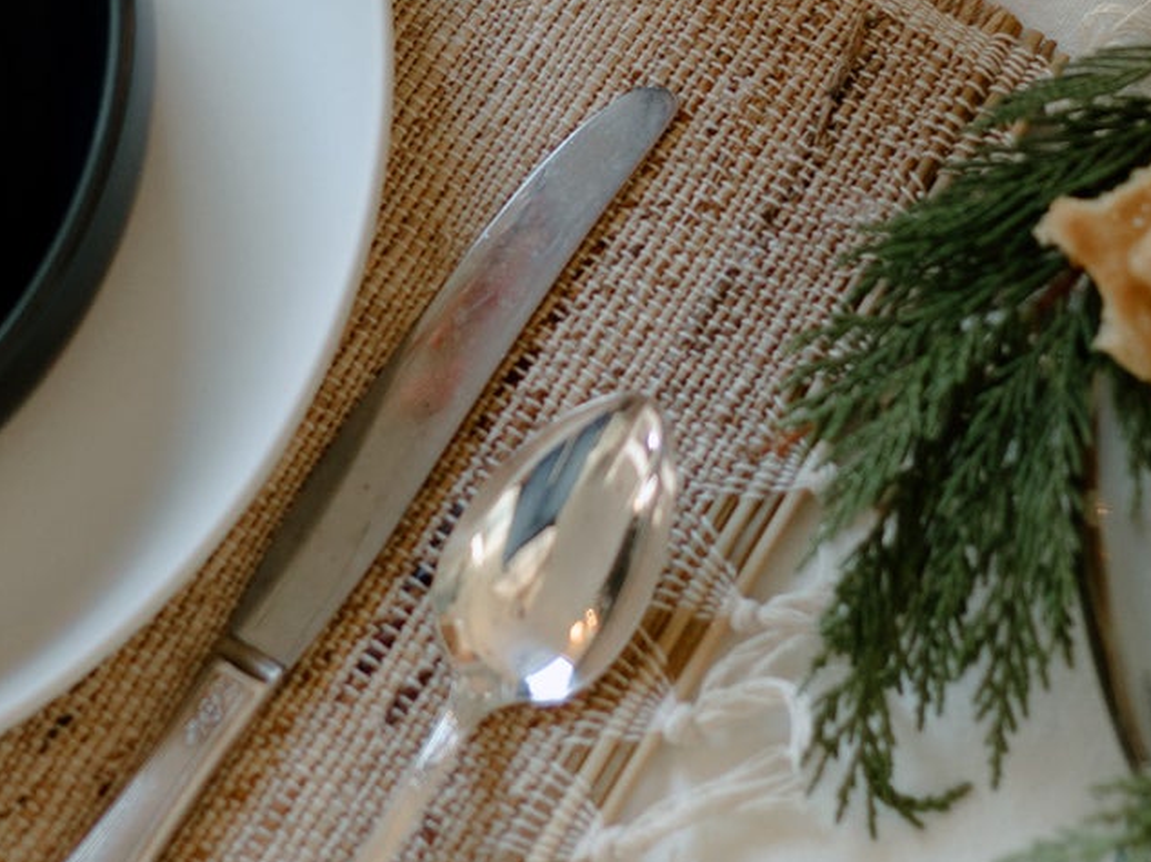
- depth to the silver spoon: 33.9 inches
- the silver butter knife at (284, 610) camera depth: 34.1 inches
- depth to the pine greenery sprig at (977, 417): 32.8 inches
